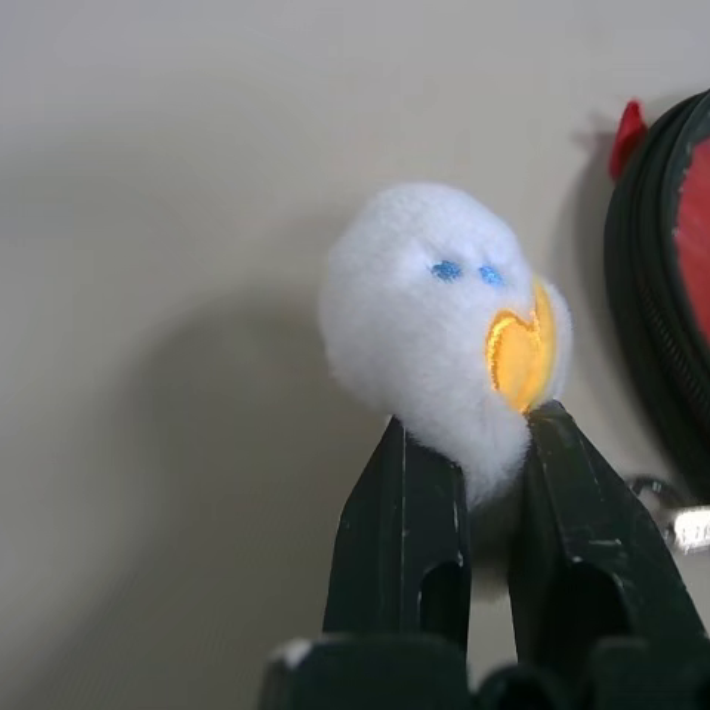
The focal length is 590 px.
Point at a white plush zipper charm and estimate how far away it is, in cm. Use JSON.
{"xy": [432, 335], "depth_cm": 7.5}
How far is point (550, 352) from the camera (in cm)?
8.6
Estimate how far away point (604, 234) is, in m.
0.16
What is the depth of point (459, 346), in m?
0.07
